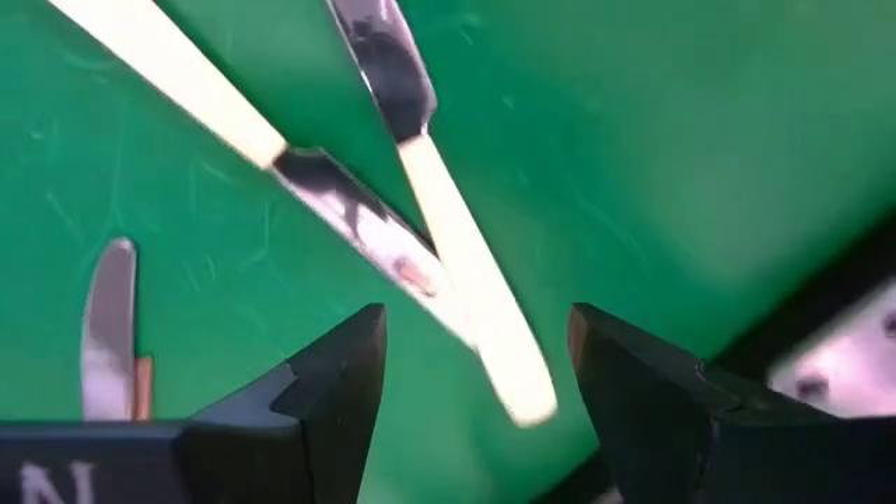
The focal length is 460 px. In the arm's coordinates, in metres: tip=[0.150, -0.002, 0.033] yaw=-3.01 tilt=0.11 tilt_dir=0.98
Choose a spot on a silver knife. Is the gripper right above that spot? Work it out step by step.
Silver knife: at (107, 326)
Where the gripper would land: (485, 249)
Error right in the image ~ -0.138 m
Error up in the image ~ -0.033 m
Image right, in the arm's axes = (cos(yaw), sin(yaw)) = (cos(-3.01), sin(-3.01)) = (-0.991, -0.131)
Image up, in the arm's axes = (-sin(yaw), cos(yaw)) = (0.131, -0.991)
Move = error right * image right + error up * image up = -0.138 * (-0.991, -0.131) + (-0.033) * (0.131, -0.991) = (0.132, 0.051) m
New position = tip + move = (0.150, -0.002) + (0.132, 0.051) = (0.282, 0.049) m
Distance to move = sqrt(0.132**2 + 0.051**2) = 0.142 m
Lined up (within 0.02 m)? 0.142 >= 0.02, so no
